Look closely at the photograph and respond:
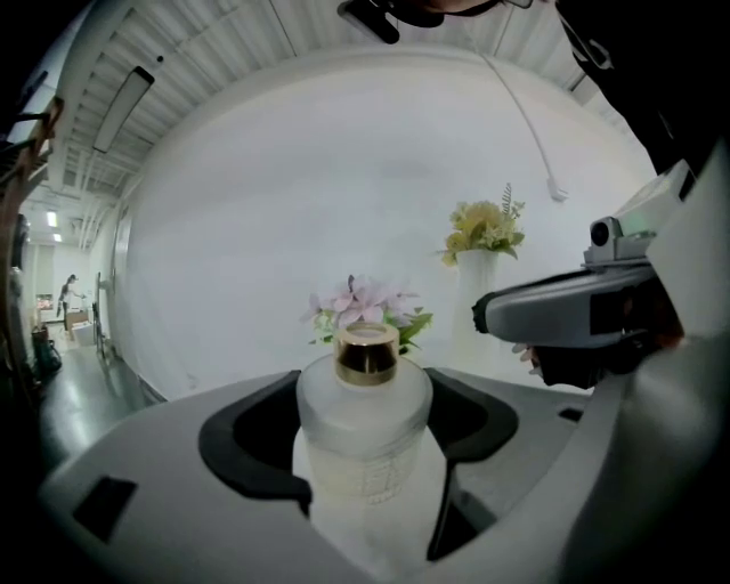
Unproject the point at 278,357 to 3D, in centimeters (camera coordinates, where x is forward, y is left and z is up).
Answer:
(57.0, 31.4, -24.8)

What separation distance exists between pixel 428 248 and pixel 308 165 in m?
0.544

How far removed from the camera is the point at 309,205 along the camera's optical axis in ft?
1.846

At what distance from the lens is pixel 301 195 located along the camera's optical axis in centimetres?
56.6

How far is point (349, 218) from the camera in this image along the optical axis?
1.791 feet

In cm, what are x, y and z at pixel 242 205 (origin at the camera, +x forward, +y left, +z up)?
(60.0, 52.1, 35.9)

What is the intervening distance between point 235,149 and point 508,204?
1.145 m

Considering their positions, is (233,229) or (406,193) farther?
(233,229)

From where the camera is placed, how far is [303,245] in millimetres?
565

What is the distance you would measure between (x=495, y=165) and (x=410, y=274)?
559mm

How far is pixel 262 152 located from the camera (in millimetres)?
589

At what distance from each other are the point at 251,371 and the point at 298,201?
2.259 feet

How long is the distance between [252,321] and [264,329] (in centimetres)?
6.1

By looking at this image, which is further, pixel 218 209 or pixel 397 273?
pixel 218 209

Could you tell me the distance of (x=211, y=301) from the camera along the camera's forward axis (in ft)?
2.042

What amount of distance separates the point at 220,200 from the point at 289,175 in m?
0.387

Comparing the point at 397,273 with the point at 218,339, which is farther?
the point at 218,339

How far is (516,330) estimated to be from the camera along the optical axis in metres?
0.075

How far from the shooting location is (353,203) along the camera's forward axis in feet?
1.785

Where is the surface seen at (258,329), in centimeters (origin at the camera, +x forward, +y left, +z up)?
(58.5, 40.3, -14.9)

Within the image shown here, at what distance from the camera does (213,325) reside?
0.621 metres
